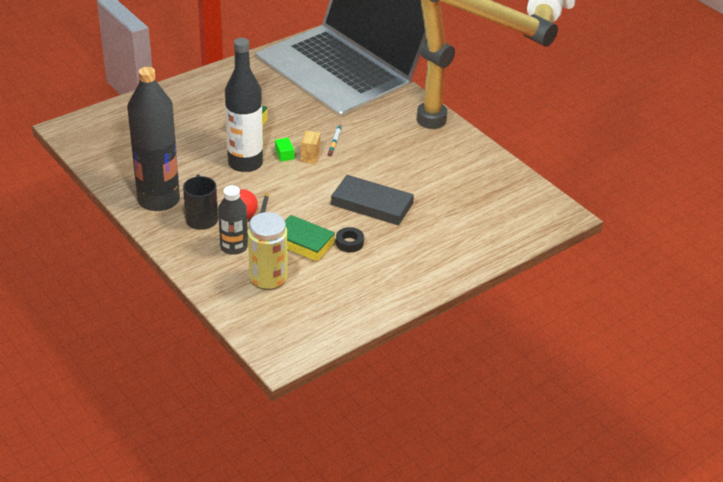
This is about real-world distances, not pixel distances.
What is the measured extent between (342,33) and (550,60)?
1740 mm

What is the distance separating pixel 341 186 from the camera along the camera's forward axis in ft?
8.27

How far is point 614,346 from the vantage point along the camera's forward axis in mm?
3413

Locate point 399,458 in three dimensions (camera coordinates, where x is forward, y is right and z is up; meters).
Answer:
(3.079, 0.097, -0.555)

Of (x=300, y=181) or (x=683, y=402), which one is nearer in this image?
(x=300, y=181)

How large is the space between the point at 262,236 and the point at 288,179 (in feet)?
1.21

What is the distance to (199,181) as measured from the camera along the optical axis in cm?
243.6

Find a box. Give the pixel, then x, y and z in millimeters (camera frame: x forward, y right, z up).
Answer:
(372, 199), at (2489, 23, 85)

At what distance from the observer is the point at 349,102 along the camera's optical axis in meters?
2.78

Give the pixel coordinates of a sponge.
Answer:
(308, 238)

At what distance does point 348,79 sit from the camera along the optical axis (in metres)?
2.85

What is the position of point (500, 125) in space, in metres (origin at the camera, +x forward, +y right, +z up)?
(4.213, 0.486, 0.404)

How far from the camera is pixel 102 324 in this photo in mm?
3404

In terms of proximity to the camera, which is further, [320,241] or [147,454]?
[147,454]

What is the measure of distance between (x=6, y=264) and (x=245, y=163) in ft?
4.30

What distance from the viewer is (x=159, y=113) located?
7.642ft

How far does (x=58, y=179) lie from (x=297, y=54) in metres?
1.29

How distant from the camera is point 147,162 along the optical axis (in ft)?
7.86
